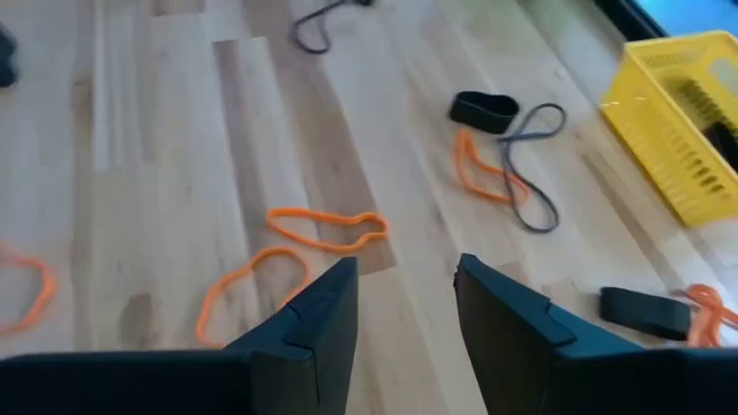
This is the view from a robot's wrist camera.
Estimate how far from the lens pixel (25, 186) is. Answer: 23.6 cm
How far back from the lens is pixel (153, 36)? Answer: 31.0 cm
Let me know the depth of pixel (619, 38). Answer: 38.9 cm
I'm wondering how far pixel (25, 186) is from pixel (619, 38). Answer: 52.6 cm
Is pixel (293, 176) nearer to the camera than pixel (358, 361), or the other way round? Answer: pixel (358, 361)
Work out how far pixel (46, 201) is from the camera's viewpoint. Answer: 23.2 cm
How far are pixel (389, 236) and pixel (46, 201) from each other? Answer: 21.7 cm
